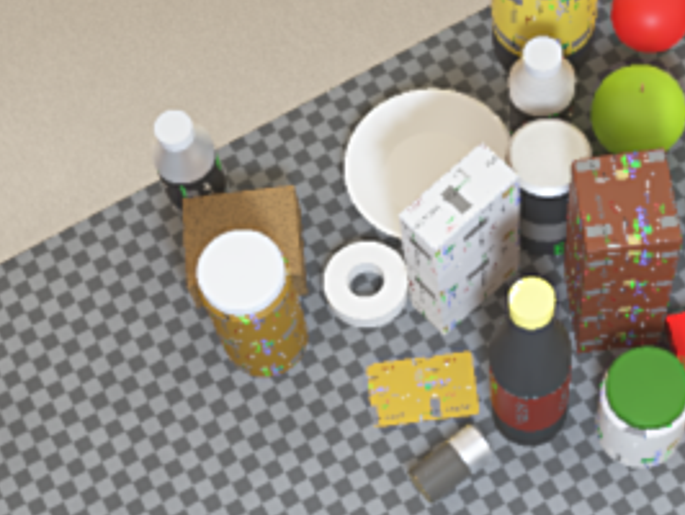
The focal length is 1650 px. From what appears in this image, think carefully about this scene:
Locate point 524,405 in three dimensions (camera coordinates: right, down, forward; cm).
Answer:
(13.4, 10.9, 121.4)

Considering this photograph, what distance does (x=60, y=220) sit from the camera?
2.356 m

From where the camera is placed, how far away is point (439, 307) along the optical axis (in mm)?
1299

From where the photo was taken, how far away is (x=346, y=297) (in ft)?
4.432

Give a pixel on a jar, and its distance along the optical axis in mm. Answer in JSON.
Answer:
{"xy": [645, 408], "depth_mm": 1200}

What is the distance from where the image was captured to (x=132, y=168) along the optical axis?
2.379 metres

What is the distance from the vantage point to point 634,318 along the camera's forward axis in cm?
127.2

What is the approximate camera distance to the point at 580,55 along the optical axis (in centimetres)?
141.6

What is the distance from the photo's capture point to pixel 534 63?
4.256ft

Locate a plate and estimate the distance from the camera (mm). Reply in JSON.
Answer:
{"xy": [415, 150], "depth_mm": 1417}

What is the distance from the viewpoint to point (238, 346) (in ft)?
4.218

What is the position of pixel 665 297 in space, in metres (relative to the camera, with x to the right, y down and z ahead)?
(0.243, 0.030, 1.240)

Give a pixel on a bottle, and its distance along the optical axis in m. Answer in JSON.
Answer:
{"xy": [542, 86], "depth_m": 1.312}
